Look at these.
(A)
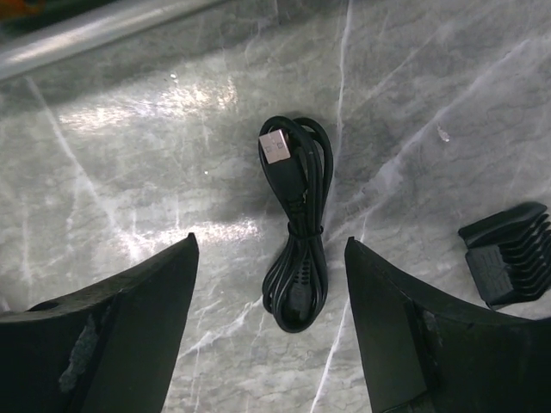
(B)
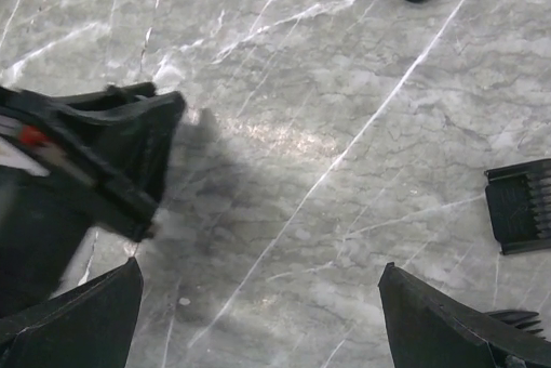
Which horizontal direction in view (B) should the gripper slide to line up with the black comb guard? right
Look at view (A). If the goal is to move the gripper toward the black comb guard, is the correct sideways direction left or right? right
